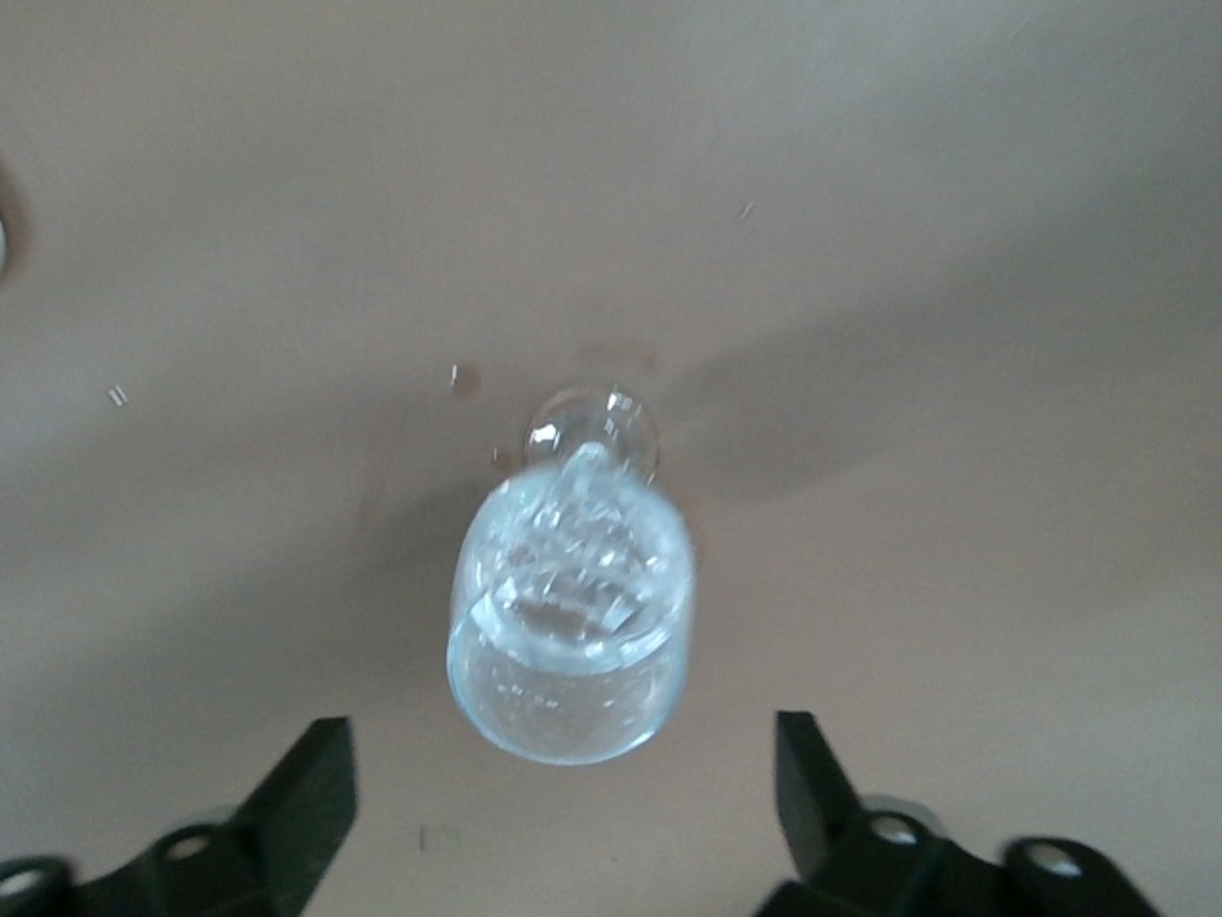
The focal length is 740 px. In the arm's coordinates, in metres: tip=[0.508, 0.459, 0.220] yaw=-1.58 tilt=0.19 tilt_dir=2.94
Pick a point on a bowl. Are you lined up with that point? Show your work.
Bowl: pixel (566, 660)
Going straight down, the gripper lands at: (587, 576)
Error right in the picture ≈ -0.007 m
Error up in the picture ≈ -0.023 m
Picture right, in the arm's axes = (cos(yaw), sin(yaw)) = (cos(-1.58), sin(-1.58)) = (-0.009, -1.000)
Picture up, in the arm's axes = (-sin(yaw), cos(yaw)) = (1.000, -0.009)
Move = error right · picture right + error up · picture up = -0.007 · (-0.009, -1.000) + (-0.023) · (1.000, -0.009) = (-0.023, 0.007) m
Goal = tip + move = (0.508, 0.459) + (-0.023, 0.007) = (0.485, 0.466) m
Length of the move = √((-0.023)² + 0.007²) = 0.024 m
Lined up (within 0.02 m)? 0.024 ≥ 0.02, so no
